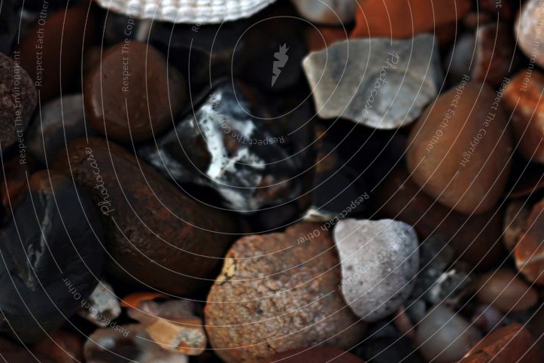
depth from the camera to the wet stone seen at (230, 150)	12.2 centimetres
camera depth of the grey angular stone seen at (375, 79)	12.6 centimetres
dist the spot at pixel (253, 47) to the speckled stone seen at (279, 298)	3.7 centimetres
